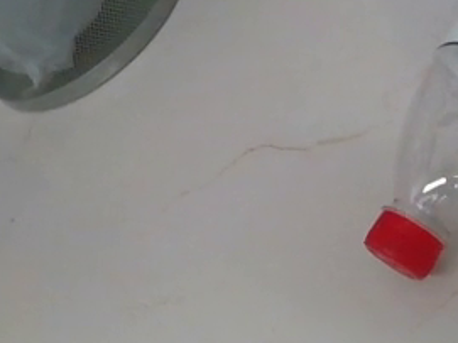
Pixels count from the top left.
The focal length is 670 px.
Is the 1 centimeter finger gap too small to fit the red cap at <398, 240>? yes
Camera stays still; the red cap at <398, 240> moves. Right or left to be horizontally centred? left
